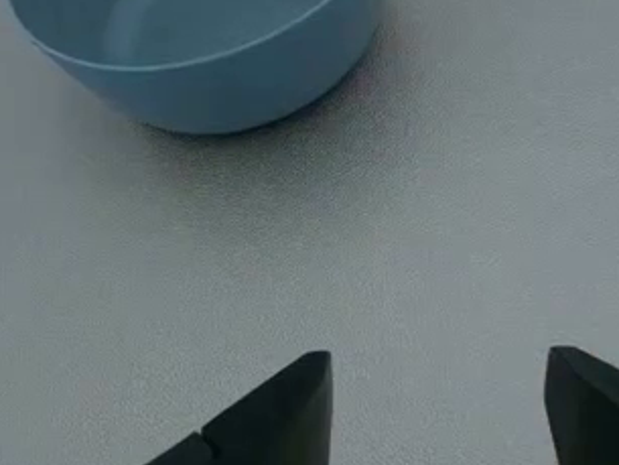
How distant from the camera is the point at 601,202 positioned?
23.8 cm

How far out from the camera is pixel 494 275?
23.3 cm

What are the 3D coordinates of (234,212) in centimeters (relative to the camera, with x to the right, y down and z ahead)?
(-3.0, -0.8, 27.4)

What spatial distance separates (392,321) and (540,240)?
0.206 ft

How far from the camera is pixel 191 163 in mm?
292

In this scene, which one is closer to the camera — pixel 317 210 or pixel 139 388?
pixel 139 388

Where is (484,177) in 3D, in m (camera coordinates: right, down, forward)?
(0.069, -0.022, 0.255)

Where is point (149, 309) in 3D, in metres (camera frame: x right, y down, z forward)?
(-0.061, 0.030, 0.260)

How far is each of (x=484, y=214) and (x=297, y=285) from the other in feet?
0.250

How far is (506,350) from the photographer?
0.219m

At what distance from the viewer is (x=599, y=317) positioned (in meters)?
0.216

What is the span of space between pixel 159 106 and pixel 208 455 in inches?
8.25

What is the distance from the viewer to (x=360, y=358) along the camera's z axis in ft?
0.755

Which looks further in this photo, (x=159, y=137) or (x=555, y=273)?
(x=159, y=137)

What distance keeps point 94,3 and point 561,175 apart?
0.755ft

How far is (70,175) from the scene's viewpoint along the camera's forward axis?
0.304m

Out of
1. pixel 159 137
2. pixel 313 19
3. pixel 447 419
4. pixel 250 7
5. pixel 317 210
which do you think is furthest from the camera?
pixel 250 7

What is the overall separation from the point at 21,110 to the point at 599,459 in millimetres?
319

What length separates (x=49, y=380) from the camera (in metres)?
0.255

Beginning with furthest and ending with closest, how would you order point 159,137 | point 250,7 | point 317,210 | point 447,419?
1. point 250,7
2. point 159,137
3. point 317,210
4. point 447,419

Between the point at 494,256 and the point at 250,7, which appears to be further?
the point at 250,7

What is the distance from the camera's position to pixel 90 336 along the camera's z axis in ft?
0.854

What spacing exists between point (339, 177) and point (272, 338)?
0.237 ft
